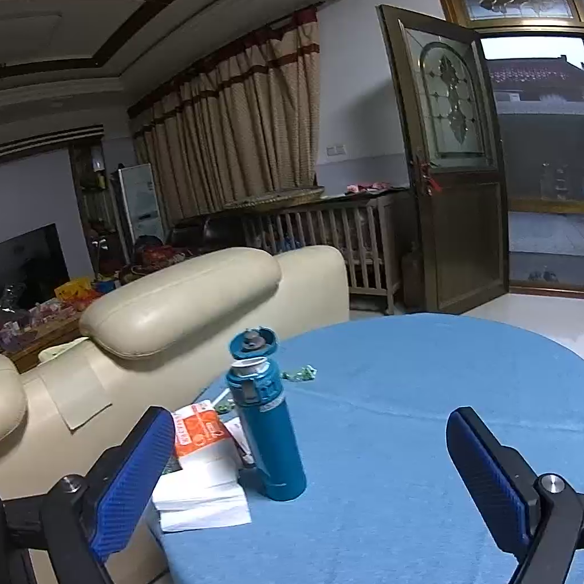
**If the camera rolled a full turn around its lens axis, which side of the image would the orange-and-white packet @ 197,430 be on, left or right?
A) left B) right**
A)

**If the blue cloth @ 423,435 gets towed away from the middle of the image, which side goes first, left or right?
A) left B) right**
B)

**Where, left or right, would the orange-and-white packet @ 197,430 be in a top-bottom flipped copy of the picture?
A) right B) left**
B)

